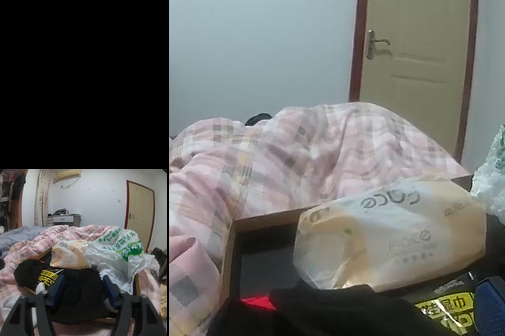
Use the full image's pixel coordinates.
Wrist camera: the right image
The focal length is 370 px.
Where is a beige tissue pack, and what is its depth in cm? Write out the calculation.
Location: (390, 233)
Opposite edges: (295, 263), (485, 211)
Size in pixels = sqrt((485 - 295)^2 + (263 - 211)^2) = 197 px
True size ≈ 15.9 cm
Depth = focal length * true size / size in pixels = 370 * 15.9 / 197 = 29.9 cm
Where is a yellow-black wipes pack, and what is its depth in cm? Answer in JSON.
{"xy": [447, 308], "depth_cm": 19.9}
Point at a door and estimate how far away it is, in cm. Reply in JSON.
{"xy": [417, 35], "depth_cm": 230.4}
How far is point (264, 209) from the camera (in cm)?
38.8
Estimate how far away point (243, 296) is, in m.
0.294
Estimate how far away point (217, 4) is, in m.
1.994
